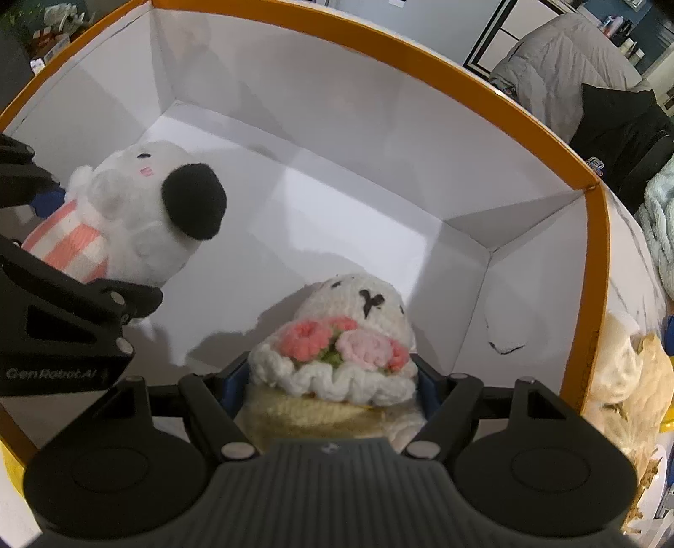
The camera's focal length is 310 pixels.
Query: For this photo, is point (389, 118) or point (464, 285) closer to the camera?
Result: point (389, 118)
Query: Which is more close to camera, point (63, 358) or point (265, 406)?
Result: point (63, 358)
Query: Quick one: depth of point (239, 291) in inches?
Result: 7.7
Query: Who's closer to the camera, point (288, 382) or point (301, 474)?
Result: point (301, 474)
Query: Point (464, 285) from point (288, 382), distance in inches?
Result: 6.8
